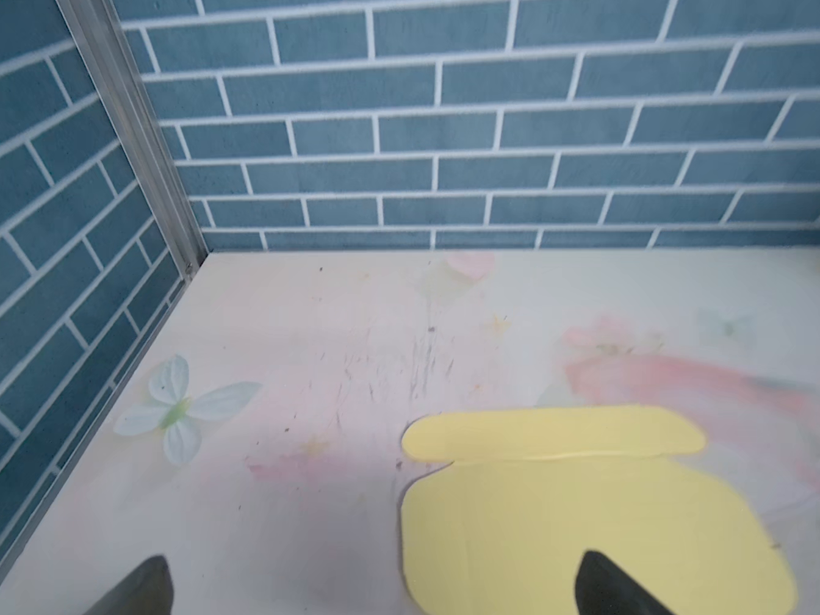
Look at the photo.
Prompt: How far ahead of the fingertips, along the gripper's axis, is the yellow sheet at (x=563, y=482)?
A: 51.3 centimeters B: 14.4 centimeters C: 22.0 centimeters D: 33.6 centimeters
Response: B

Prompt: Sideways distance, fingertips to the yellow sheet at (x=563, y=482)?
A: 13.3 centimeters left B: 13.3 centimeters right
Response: B

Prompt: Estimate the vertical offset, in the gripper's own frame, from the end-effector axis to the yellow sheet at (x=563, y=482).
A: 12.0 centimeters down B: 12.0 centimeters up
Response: A

